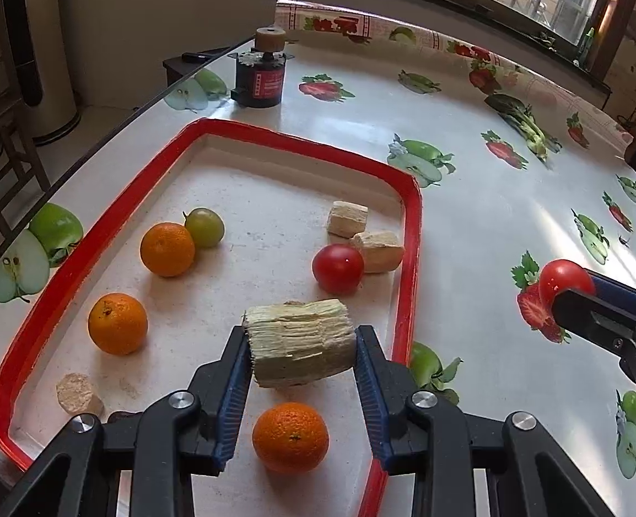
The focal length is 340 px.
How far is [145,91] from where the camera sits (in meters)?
1.532

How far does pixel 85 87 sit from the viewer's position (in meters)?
1.511

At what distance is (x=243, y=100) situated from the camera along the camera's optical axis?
1.161 ft

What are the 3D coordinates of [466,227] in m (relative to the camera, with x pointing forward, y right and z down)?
(0.296, 0.139, -0.028)

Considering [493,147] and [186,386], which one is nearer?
[186,386]

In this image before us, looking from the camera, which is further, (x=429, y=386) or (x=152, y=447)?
(x=429, y=386)

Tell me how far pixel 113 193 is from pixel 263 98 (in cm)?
20.5

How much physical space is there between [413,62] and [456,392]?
577mm

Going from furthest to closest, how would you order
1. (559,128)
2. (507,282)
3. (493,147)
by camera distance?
(559,128), (493,147), (507,282)

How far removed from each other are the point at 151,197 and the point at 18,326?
14.4cm

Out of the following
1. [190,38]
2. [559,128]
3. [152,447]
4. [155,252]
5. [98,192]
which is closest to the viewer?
[152,447]

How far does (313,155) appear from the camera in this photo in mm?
287

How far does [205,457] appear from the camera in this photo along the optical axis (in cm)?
6.5

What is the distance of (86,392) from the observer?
13.6 cm

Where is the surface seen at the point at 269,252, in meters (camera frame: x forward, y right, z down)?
(0.236, -0.034, -0.004)

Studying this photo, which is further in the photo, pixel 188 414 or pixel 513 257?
pixel 513 257

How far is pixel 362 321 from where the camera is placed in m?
0.216

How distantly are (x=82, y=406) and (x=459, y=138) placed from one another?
1.566 feet

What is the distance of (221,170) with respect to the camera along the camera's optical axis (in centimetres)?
28.1

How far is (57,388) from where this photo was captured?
12.9 cm

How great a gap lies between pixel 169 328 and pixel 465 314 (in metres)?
0.205

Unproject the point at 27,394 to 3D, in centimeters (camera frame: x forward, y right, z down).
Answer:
(13.4, -17.0, 8.4)

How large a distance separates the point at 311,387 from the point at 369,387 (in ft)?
0.321
